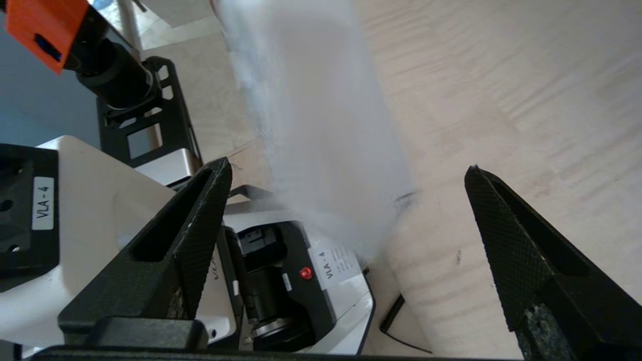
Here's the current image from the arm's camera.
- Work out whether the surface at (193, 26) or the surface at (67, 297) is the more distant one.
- the surface at (193, 26)
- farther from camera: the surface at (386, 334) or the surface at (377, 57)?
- the surface at (386, 334)
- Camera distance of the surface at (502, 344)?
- approx. 19.8 cm
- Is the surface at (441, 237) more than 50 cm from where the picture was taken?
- no
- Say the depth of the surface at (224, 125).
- approx. 131.8 cm
